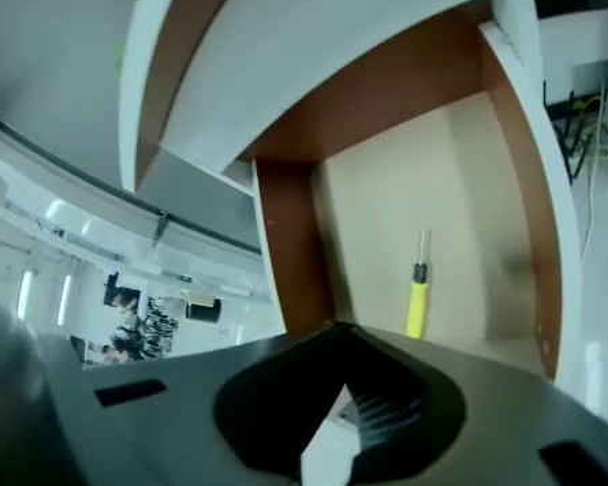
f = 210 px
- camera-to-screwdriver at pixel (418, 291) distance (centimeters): 20.6
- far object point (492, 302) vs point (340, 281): point (340, 281)
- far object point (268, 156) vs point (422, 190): point (268, 156)
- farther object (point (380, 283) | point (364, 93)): point (380, 283)
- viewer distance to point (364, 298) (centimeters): 28.0
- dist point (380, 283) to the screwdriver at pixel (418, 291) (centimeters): 5.8
